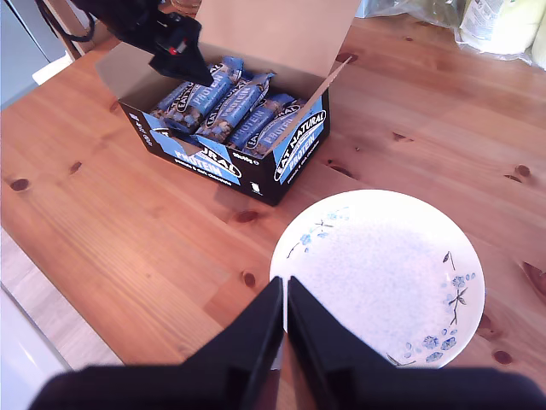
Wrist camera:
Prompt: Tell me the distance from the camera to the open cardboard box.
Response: 47.6 centimetres.

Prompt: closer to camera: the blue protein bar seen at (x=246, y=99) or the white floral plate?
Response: The white floral plate.

